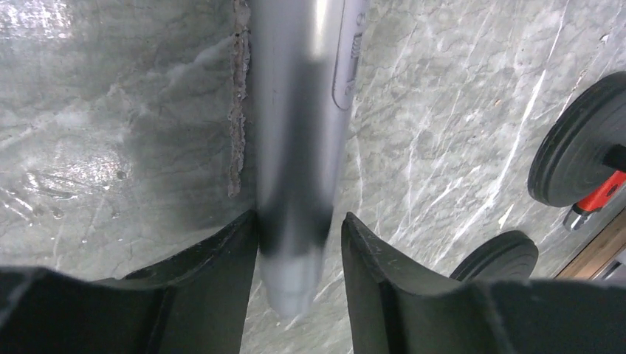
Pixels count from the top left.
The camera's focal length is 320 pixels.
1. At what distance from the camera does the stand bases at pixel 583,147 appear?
8.8 inches.
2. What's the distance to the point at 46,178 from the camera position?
4.2 inches.
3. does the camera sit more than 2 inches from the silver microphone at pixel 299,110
Yes.
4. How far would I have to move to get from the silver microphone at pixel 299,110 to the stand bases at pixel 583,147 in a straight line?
9.2 inches.
